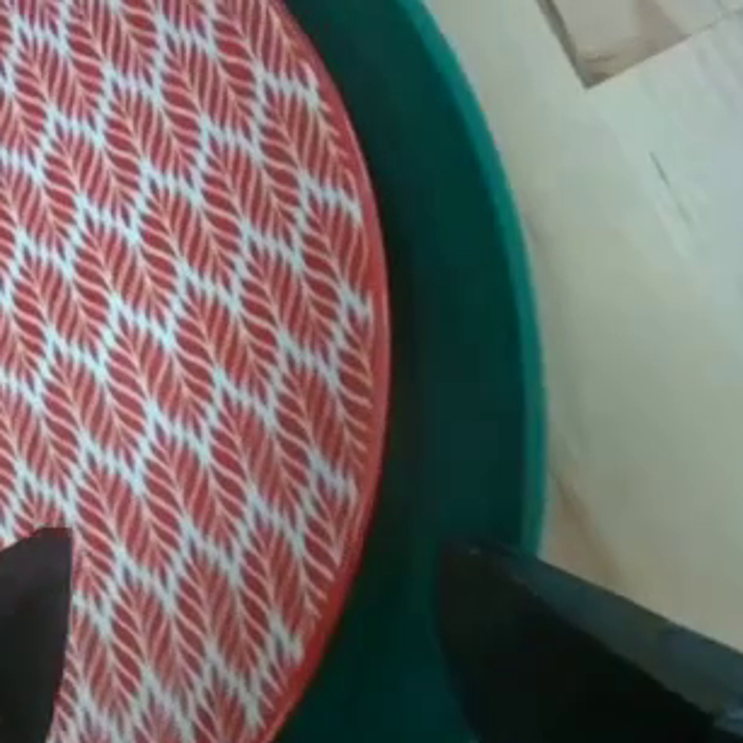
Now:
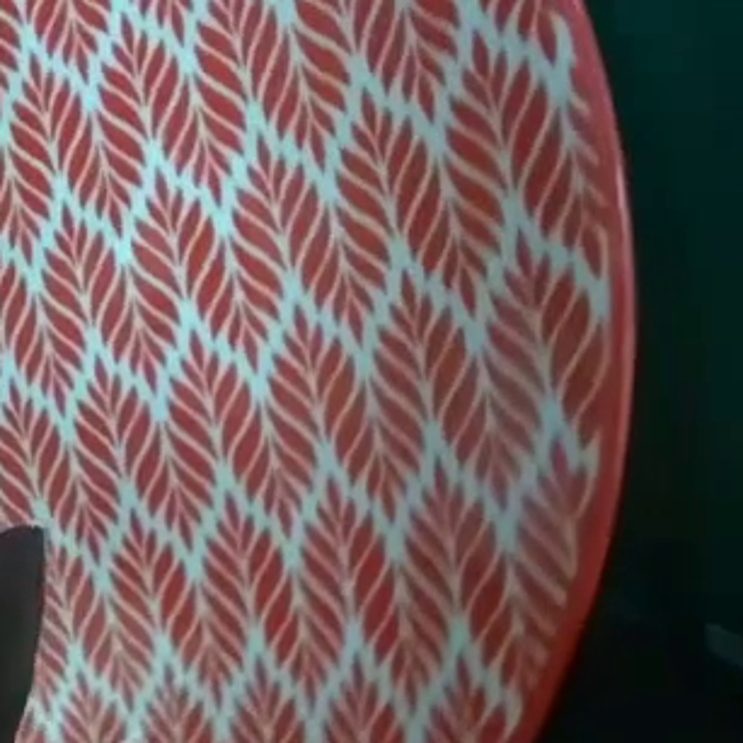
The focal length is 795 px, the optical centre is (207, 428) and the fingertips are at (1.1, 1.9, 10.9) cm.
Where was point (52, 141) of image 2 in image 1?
[13, 208]
